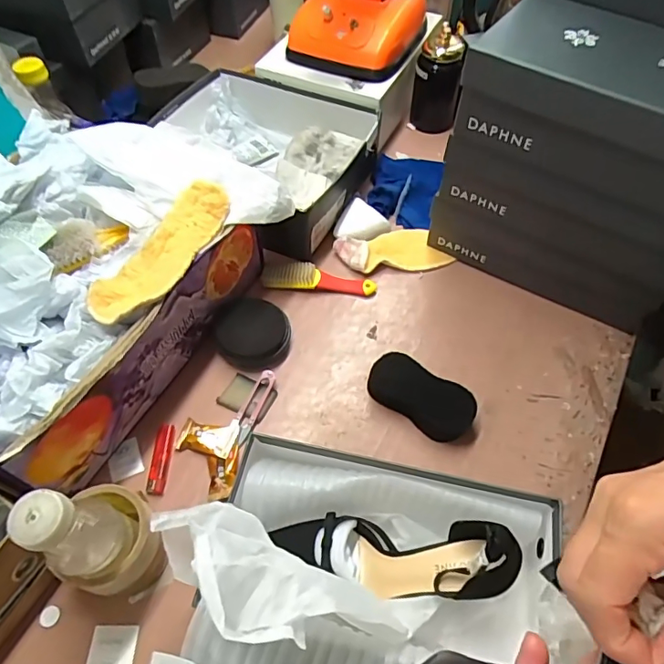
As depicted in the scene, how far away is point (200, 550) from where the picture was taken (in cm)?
34.3

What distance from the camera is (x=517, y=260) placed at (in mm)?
672

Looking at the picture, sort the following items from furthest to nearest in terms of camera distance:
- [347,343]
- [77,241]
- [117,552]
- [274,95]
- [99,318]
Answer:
1. [274,95]
2. [347,343]
3. [77,241]
4. [99,318]
5. [117,552]

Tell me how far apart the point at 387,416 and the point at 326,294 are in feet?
0.632

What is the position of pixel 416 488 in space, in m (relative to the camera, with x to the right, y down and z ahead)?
(0.080, 0.148, 0.480)

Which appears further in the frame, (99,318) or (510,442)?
(510,442)

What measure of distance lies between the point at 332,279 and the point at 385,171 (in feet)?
0.754

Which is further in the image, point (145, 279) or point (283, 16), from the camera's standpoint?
point (283, 16)

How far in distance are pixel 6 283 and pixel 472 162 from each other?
0.512 m

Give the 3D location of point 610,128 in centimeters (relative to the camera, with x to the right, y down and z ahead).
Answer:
(26.0, -19.0, 47.4)

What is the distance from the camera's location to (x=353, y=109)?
2.597ft

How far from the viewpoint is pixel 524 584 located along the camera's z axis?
471 millimetres

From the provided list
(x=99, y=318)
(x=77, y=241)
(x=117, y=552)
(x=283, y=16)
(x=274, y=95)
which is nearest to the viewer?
(x=117, y=552)

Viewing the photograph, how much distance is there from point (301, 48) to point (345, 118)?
122 millimetres

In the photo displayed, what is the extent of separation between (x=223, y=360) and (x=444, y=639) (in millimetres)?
384

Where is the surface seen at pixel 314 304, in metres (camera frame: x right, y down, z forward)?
(-0.024, -0.038, 0.689)

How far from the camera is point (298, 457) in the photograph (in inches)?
20.96

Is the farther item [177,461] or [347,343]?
[347,343]

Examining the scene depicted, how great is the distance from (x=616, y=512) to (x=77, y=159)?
655mm

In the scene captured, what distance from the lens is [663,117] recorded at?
17.55 inches

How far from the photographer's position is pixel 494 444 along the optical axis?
1.916 ft

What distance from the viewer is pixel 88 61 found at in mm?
802

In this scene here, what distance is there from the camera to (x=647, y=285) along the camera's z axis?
1.939 feet
